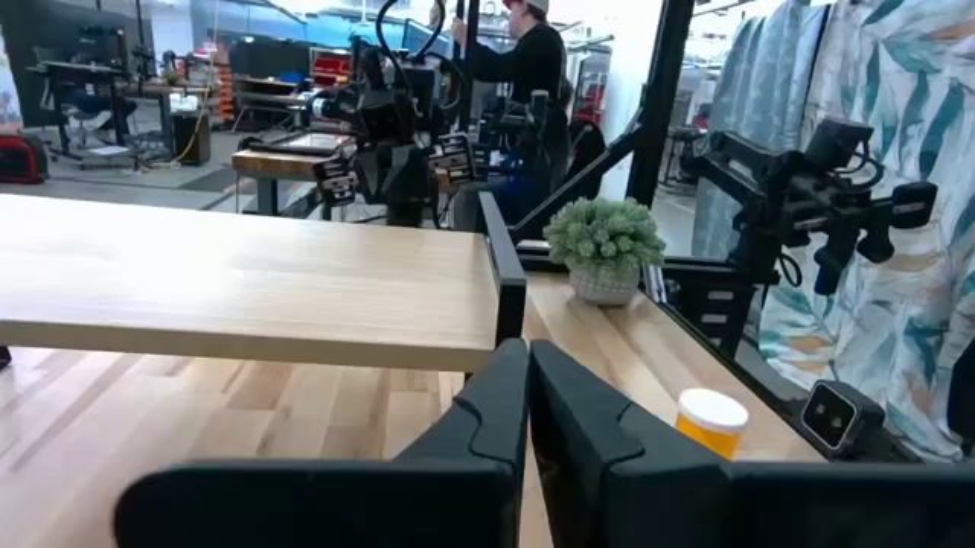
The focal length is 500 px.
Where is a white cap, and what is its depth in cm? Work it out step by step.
Pixel: (706, 405)
Endpoints: (680, 395), (743, 426)
Size in the image = √((743 - 680)² + (426 - 395)²) = 70 px
Actual size ≈ 5.0 cm
Distance = focal length × actual size / size in the image = 500 × 5.0 / 70 = 35.7 cm
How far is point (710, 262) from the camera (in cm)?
88.6
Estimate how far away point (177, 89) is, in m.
4.107
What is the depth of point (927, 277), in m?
1.481
